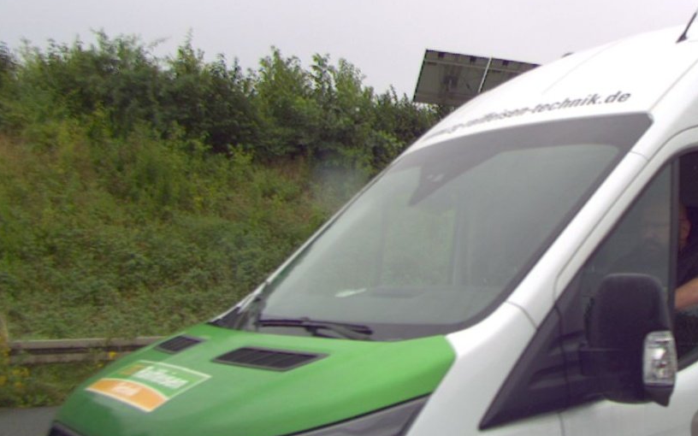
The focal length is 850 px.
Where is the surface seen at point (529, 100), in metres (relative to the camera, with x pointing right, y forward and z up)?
(0.79, 3.65, 0.49)

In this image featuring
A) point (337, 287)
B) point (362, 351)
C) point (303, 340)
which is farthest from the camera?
point (337, 287)

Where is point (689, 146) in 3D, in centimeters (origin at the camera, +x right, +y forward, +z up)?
(115, 275, 24)

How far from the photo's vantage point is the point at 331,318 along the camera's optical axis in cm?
309

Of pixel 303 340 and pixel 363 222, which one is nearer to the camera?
pixel 303 340

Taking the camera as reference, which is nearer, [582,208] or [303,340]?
[582,208]

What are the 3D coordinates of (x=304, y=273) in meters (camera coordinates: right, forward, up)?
(-0.19, 3.94, -0.25)

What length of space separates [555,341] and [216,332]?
1.53 meters

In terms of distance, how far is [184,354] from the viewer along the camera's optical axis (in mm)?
3131

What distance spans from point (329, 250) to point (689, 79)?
1.78 metres

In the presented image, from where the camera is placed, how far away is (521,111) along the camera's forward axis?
11.9 ft

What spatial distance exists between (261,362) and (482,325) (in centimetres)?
68

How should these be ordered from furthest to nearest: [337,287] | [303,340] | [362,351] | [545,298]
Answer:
[337,287] → [303,340] → [362,351] → [545,298]

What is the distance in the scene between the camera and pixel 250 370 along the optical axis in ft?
8.52

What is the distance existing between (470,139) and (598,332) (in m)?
1.55

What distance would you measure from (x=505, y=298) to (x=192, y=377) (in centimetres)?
100

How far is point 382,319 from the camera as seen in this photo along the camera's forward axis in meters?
2.82

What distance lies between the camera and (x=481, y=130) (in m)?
3.75

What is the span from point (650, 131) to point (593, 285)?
70cm

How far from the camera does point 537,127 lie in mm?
3258

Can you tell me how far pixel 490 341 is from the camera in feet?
7.51

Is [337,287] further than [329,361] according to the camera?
Yes

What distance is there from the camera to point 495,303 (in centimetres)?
252
